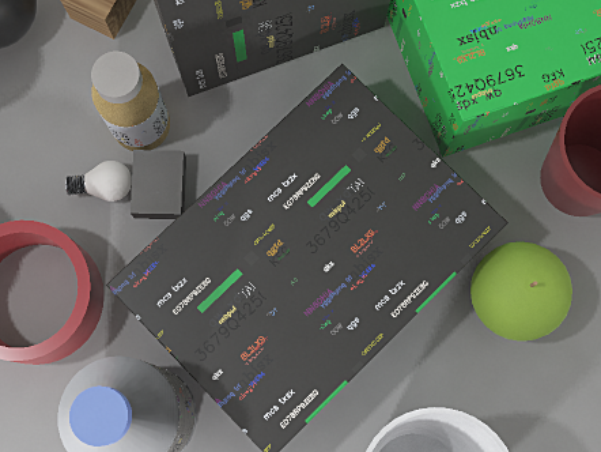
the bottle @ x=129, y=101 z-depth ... 62.0 cm
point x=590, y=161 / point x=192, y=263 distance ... 29.5 cm
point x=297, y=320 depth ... 62.0 cm
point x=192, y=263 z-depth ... 62.6 cm
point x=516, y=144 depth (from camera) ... 71.1 cm
